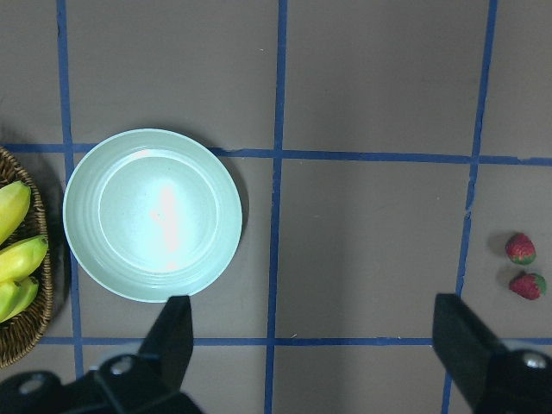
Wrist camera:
* **distance camera to the spot at x=504, y=37:** 0.460 m
* **depth of the spot at x=463, y=180:** 0.487 m
* **measured distance the spot at x=212, y=191 to the spot at x=504, y=37:** 0.378 m
* **depth reading for the spot at x=208, y=270:** 0.470 m
* **the spot at x=253, y=99 distance from viewpoint:** 0.455 m
